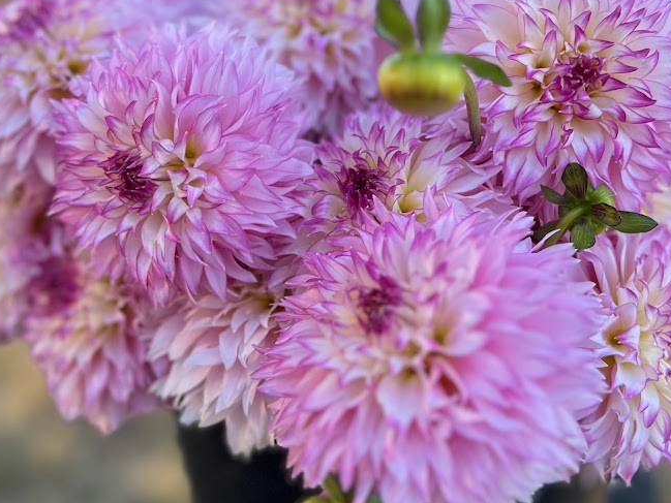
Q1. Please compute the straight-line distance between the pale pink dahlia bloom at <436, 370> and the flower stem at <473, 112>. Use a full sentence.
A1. The real-world distance between the pale pink dahlia bloom at <436, 370> and the flower stem at <473, 112> is approximately 132 millimetres.

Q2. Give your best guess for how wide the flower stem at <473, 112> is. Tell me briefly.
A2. Edge to edge, the flower stem at <473, 112> spans 6 millimetres.

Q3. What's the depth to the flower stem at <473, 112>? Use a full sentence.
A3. The flower stem at <473, 112> appears at a camera distance of 801 millimetres.

